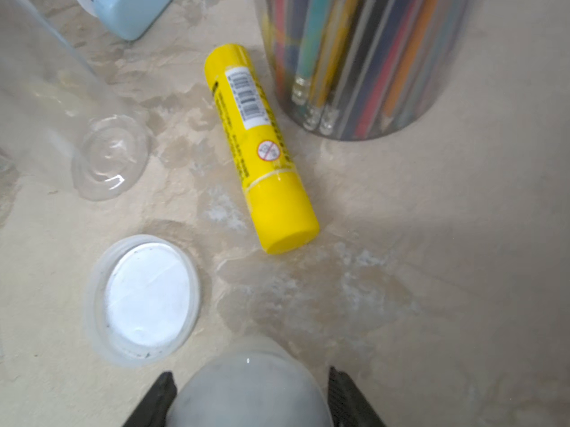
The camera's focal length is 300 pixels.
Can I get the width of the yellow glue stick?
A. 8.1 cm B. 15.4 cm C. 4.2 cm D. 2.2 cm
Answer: D
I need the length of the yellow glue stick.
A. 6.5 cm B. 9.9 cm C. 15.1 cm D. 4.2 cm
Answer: B
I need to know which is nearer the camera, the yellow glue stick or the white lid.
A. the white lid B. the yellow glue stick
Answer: B
